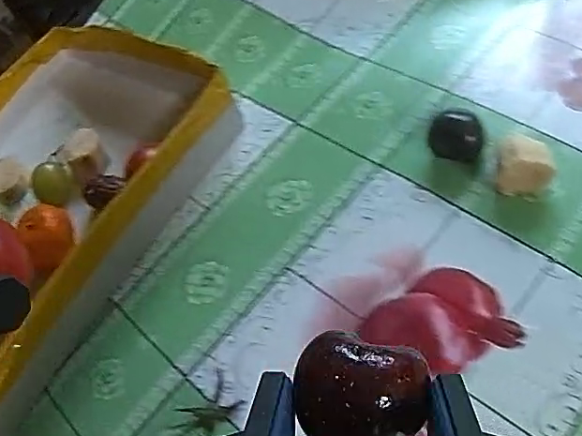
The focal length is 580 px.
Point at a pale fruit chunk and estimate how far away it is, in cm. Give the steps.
Location: (524, 165)
Endpoints: (523, 195), (527, 135)
Apparent span = √((527 − 523)² + (195 − 135)²) = 60 px
Physical span ≈ 2.7 cm
Depth = focal length × physical span / apparent span = 580 × 2.7 / 60 = 26.1 cm
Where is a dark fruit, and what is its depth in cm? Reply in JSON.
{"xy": [357, 398], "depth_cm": 11.3}
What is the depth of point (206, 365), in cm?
24.9
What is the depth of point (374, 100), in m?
0.31
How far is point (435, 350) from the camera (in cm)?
23.0
